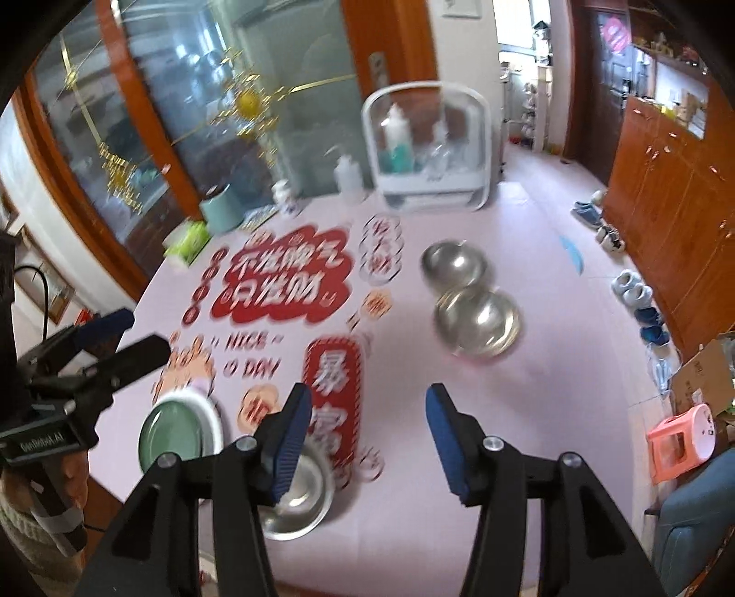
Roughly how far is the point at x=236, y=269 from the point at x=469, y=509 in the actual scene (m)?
It's about 0.678 meters.

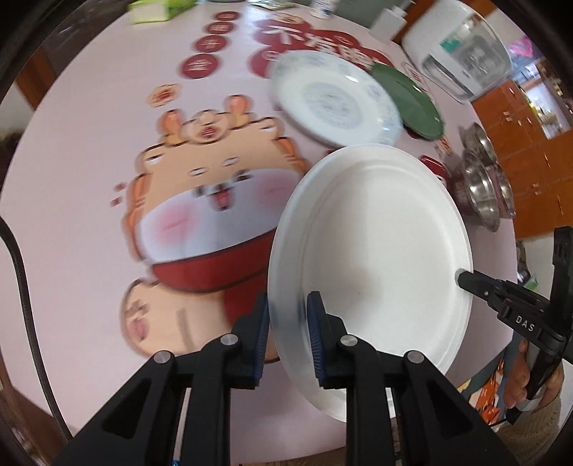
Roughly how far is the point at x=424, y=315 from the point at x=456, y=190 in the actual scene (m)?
It's about 0.241 meters.

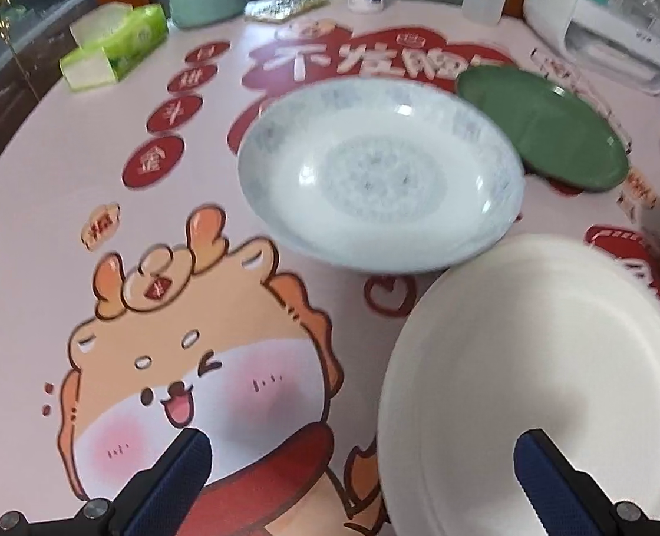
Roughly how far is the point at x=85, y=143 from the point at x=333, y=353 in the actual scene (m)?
It's about 0.333 meters.

